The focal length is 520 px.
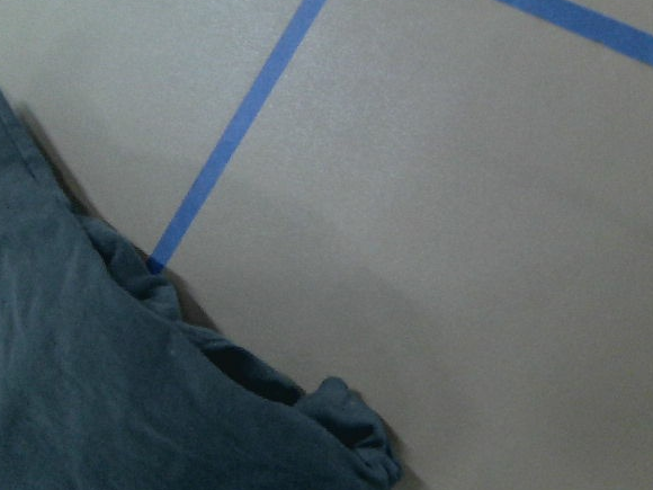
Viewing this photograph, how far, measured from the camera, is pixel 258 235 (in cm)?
22.6

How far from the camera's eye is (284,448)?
0.180 metres

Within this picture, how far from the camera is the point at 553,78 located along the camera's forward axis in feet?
0.624

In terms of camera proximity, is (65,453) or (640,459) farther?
(65,453)

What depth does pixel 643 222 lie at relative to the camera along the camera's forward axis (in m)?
0.174

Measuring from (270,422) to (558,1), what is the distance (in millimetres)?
186

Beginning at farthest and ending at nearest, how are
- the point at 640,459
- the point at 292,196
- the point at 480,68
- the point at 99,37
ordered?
the point at 99,37, the point at 292,196, the point at 480,68, the point at 640,459

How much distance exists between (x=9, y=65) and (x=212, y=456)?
25.1cm

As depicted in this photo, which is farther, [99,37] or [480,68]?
[99,37]

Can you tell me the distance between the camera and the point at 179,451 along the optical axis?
0.626 feet

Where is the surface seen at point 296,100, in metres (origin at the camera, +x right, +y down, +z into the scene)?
(-0.013, -0.063, 0.227)

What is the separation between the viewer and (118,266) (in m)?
0.214

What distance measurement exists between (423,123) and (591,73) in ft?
0.202

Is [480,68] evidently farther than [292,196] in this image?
No

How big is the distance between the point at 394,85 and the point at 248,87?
68mm

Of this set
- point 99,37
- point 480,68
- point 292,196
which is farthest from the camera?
point 99,37

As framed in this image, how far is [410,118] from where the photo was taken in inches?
8.18

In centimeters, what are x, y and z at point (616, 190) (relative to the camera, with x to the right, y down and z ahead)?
(10.0, -1.9, 17.8)

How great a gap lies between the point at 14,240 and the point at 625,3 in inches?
10.44

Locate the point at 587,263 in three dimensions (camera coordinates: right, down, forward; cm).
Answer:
(9.0, 0.6, 17.8)

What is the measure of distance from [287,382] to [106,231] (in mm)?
101

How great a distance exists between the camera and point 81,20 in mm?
282

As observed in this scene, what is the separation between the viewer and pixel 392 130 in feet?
0.689
